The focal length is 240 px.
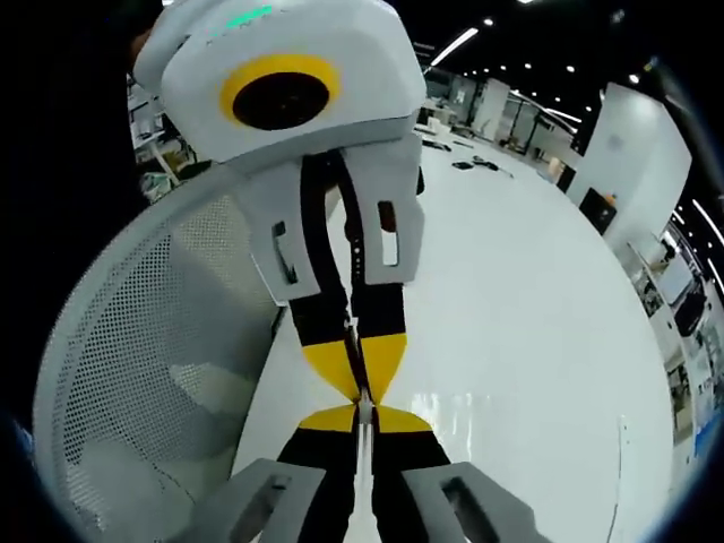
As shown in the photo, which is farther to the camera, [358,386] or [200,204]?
[200,204]

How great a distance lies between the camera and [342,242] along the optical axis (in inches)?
13.59

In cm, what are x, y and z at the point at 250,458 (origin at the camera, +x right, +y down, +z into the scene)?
(-9.7, 14.6, 15.5)

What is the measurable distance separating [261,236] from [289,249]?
14 mm

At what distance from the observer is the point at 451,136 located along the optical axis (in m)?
1.12

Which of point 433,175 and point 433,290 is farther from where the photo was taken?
point 433,175

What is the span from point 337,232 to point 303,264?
267 millimetres

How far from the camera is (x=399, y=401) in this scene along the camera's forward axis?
8.37 inches

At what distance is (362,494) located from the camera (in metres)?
0.15

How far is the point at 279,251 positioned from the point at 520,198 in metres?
0.86

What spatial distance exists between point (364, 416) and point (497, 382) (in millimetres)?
207

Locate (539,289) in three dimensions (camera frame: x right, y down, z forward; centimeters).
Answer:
(32.5, -0.6, 35.3)

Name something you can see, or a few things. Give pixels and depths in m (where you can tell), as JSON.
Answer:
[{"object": "bag", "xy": [360, 453]}, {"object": "table", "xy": [520, 317], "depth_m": 0.303}]

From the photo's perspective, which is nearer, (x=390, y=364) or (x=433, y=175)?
(x=390, y=364)

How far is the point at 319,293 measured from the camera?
109 mm

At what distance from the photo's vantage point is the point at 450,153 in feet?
2.67

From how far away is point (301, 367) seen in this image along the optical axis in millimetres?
221

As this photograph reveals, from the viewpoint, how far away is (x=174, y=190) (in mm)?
154
